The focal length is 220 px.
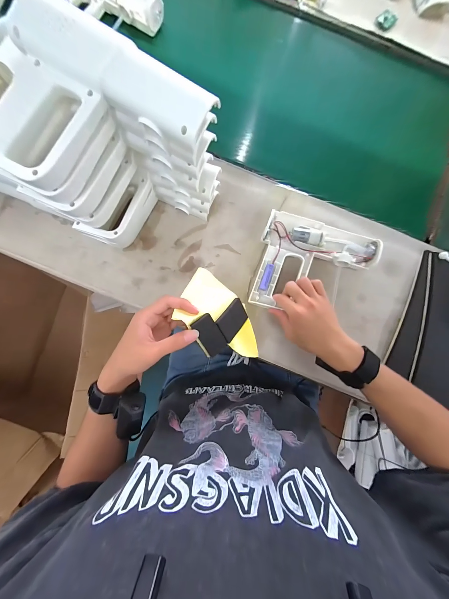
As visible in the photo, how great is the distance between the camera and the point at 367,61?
52.4 cm

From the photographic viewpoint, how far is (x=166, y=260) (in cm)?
44.7

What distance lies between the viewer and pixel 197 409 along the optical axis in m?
0.400

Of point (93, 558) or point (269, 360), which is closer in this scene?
point (93, 558)

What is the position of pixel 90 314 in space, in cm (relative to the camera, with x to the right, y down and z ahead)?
(-44.3, 5.0, 74.3)

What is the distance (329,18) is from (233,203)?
19.52 inches

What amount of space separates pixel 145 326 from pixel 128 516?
0.606 ft

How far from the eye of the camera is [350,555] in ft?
0.596

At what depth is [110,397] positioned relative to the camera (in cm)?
31.3

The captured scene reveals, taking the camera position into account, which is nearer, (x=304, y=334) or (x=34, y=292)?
(x=304, y=334)

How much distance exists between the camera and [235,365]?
1.840ft

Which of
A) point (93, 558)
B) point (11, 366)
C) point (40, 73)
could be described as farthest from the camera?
point (11, 366)

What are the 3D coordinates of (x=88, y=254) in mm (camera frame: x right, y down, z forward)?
(-269, -89, 444)

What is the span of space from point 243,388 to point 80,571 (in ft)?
1.079

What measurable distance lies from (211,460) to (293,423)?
0.558 ft

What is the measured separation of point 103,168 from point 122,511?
37.5cm

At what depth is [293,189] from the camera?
46.3 centimetres

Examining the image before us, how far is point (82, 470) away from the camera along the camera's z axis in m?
0.315

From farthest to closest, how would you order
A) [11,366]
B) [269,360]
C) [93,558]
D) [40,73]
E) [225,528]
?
[11,366] → [269,360] → [40,73] → [225,528] → [93,558]

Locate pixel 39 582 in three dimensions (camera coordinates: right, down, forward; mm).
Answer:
(-138, 210, 167)

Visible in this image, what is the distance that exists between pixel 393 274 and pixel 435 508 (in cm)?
36.3

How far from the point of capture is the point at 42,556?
0.191 meters

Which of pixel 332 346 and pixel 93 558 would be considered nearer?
pixel 93 558
